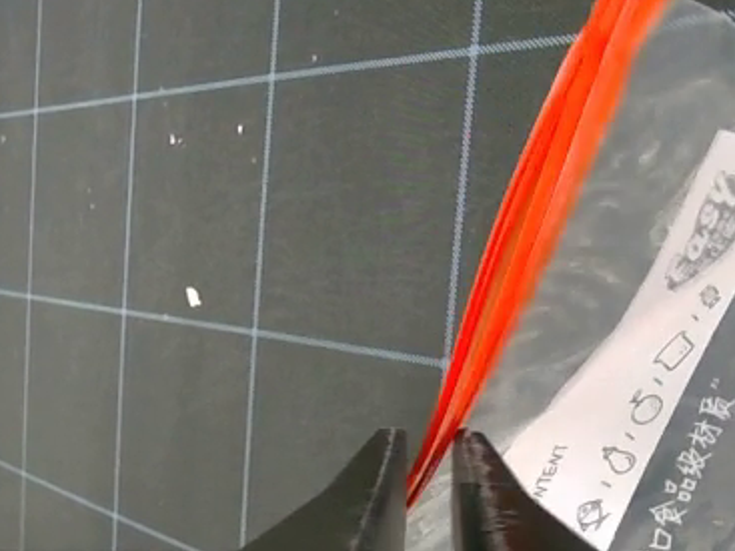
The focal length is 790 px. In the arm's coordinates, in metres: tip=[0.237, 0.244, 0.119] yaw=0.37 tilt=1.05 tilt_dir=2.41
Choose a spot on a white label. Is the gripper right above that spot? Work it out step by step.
White label: pixel (583, 453)
Where the gripper would land: (644, 428)
Offset right in the image ≈ -0.019 m
Offset up in the image ≈ -0.009 m
Image right, in the arm's axes = (cos(yaw), sin(yaw)) = (cos(0.37), sin(0.37)) = (0.932, 0.362)
Image up, in the arm's axes = (-sin(yaw), cos(yaw)) = (-0.362, 0.932)
Move = offset right × image right + offset up × image up = -0.019 × (0.932, 0.362) + (-0.009) × (-0.362, 0.932) = (-0.014, -0.015) m
Target = tip + move = (0.237, 0.244) + (-0.014, -0.015) = (0.223, 0.229) m
Distance to move = √((-0.014)² + (-0.015)²) = 0.021 m
Lined up (within 0.02 m)? 0.021 ≥ 0.02, so no
